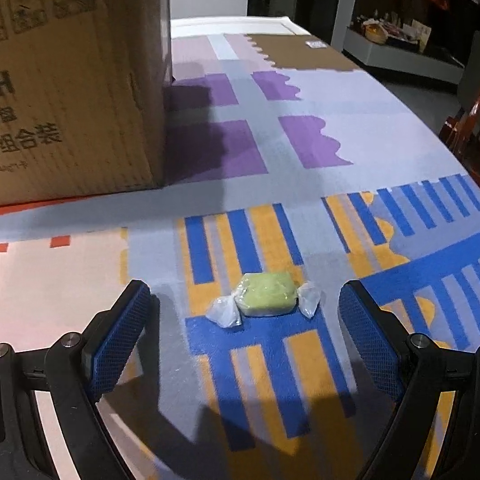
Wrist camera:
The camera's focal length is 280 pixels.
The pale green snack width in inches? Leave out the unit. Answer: 0.8
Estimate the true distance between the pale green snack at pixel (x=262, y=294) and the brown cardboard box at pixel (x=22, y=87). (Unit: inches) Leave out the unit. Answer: 5.7
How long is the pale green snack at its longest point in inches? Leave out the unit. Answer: 1.1
